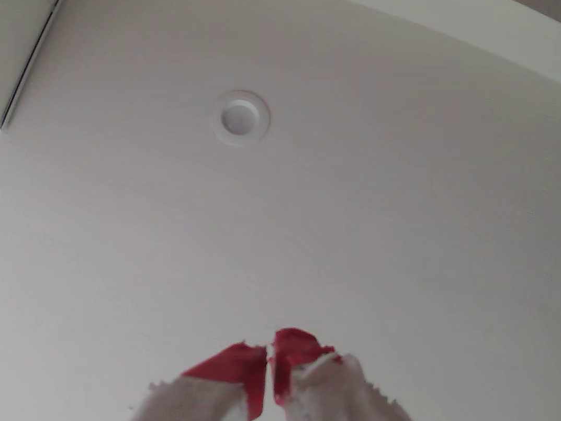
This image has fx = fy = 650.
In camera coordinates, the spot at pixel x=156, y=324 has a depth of 0.604 metres.
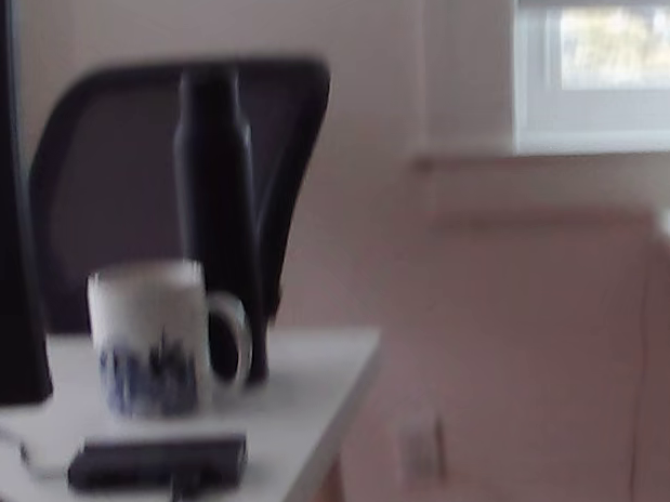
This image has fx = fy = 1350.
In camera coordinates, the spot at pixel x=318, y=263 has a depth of 1.772 metres.
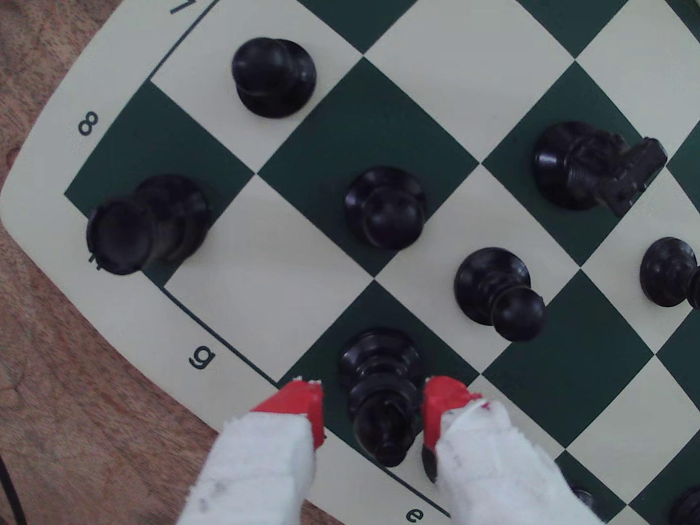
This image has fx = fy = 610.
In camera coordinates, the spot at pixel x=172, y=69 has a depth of 0.130 metres.
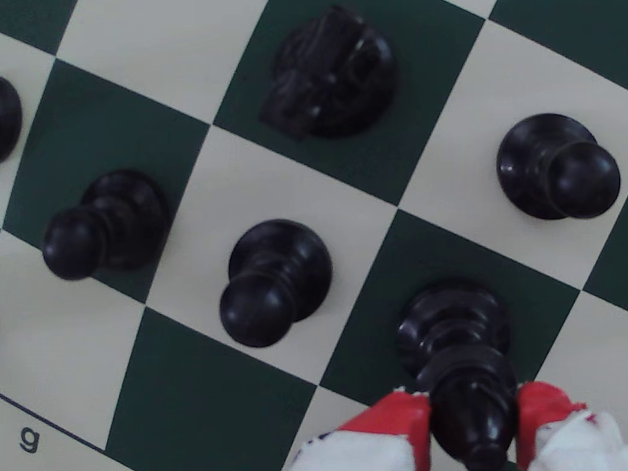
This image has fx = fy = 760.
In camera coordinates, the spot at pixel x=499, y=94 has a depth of 0.126 metres.
